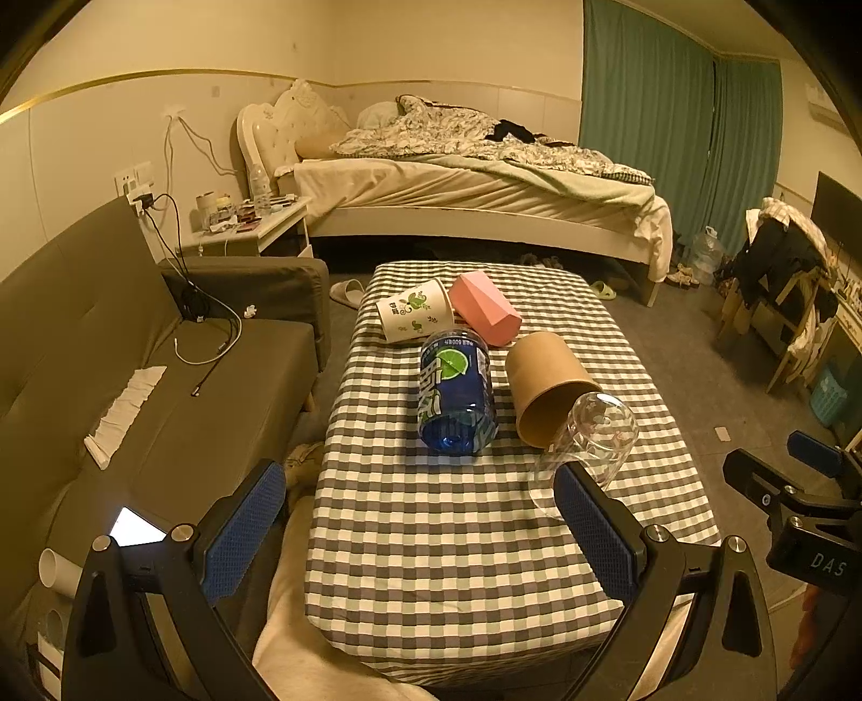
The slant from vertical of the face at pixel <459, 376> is 88 degrees.
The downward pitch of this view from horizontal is 40 degrees.
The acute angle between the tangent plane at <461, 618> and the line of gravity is 90 degrees.
